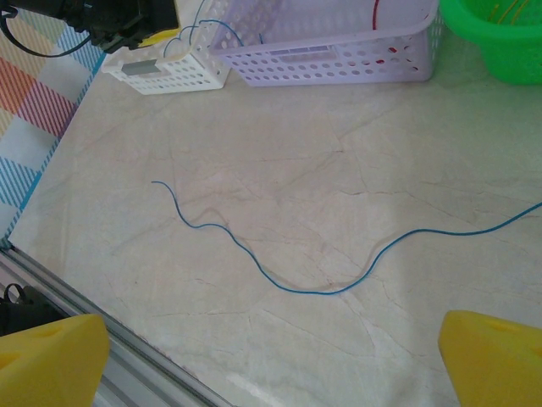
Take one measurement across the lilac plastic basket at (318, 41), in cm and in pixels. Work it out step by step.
Real span ≈ 25.5 cm
Edges: (212, 43), (439, 43)
Span in pixels = 439 - 212 = 227 px
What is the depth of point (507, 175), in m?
0.275
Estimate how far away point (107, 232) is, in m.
0.509
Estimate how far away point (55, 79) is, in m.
0.721
